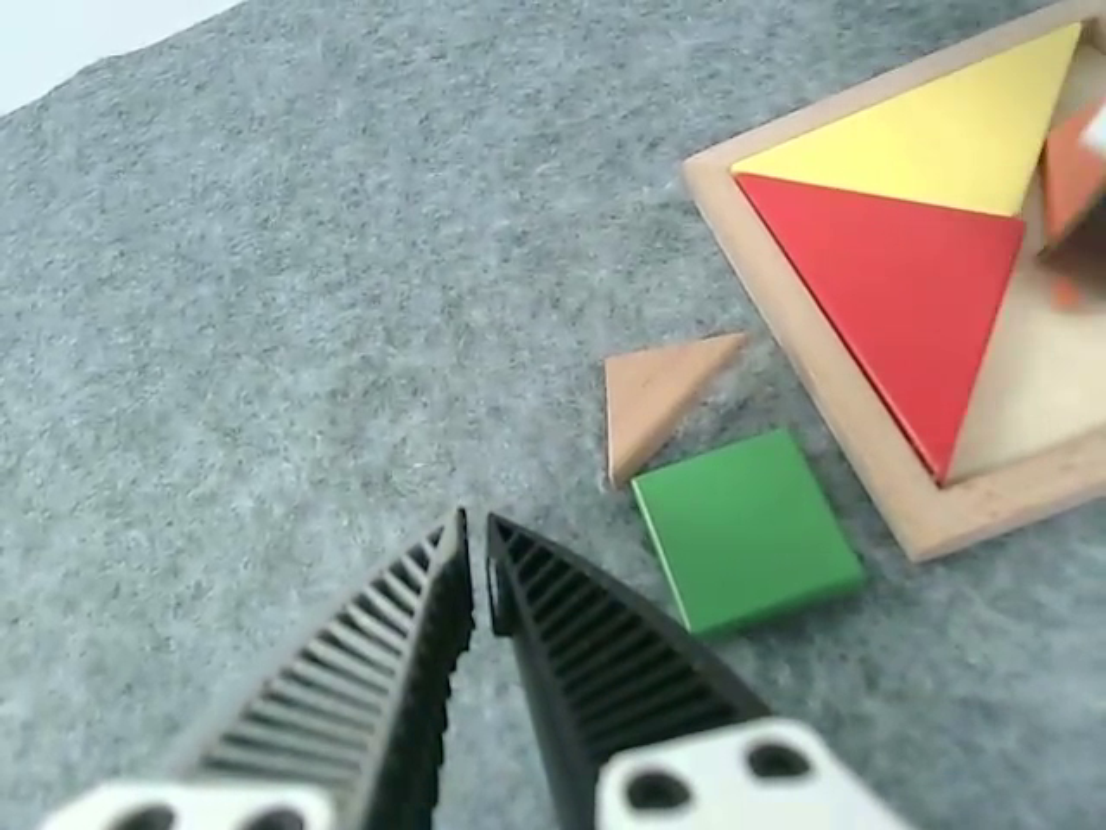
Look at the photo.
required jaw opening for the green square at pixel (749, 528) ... 35 mm
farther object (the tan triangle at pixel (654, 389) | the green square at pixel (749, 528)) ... the tan triangle
